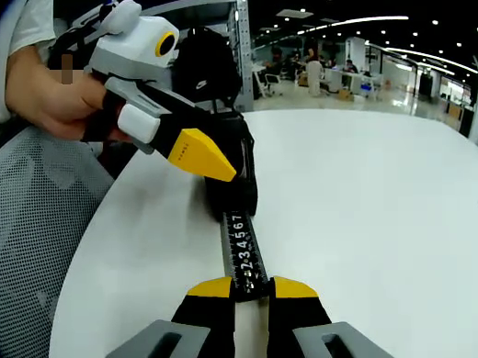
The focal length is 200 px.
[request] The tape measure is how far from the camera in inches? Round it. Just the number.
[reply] 5
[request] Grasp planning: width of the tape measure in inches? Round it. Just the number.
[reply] 1
